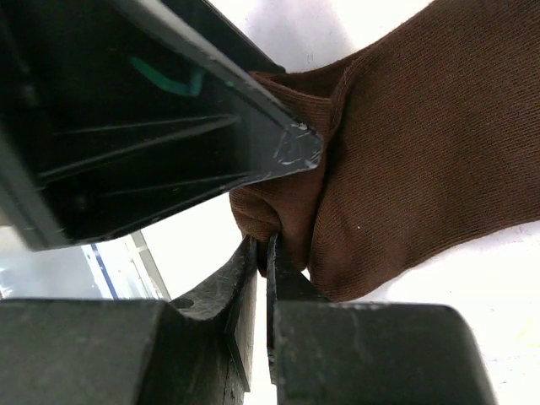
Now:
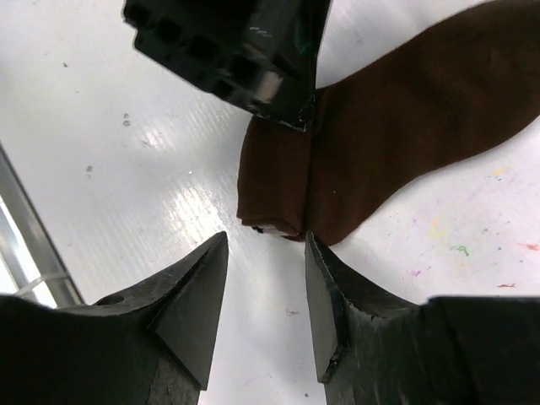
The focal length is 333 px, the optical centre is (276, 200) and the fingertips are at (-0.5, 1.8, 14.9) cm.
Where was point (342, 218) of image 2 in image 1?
[364, 269]
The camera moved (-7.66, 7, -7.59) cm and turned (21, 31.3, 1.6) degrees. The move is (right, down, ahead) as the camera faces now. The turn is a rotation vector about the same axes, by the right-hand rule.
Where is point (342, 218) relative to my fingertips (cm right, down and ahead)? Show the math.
Match in image 1: (364, 269)
Lens distortion: small
Without the rotation = (364, 269) rotated by (-21, -31.3, -1.6) degrees = (178, 418)
Parallax in y = 418 − 218 = 200 px
Pixels from centre = 418 − 200 = 218 px
Depth = (focal length × move down − pixels from centre × move ahead) ÷ parallax = (333 × 7 − 218 × (-7.59)) ÷ 200 = (2331 − (-1654.62)) ÷ 200 = 3985.62 ÷ 200 = 19.9 cm
Right of the camera = (x − centre x) × depth ÷ focal length = (342 − 276) × 19.9 ÷ 333 = 3.9 cm
Down from the camera = (y − centre y) × depth ÷ focal length = (218 − 200) × 19.9 ÷ 333 = 1.1 cm
From the fingertips = (right, down, depth) − fingertips = (3.9, 1.1, 19.9) − (-0.5, 1.8, 14.9) = (4.4, -0.7, 5.0) cm
Between the fingers? no
